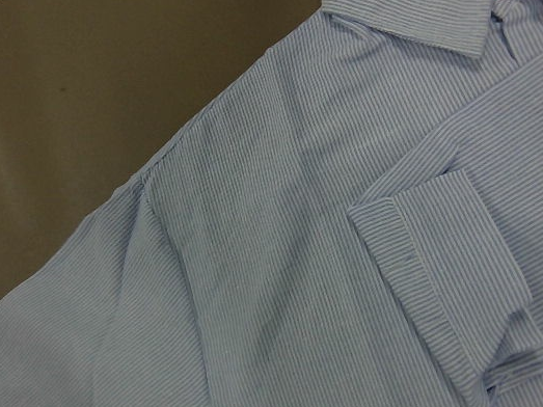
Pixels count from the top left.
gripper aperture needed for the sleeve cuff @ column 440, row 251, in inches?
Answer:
2.5 inches
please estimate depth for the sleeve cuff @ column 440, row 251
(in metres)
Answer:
0.265 metres
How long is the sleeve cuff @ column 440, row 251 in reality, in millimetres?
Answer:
104 millimetres
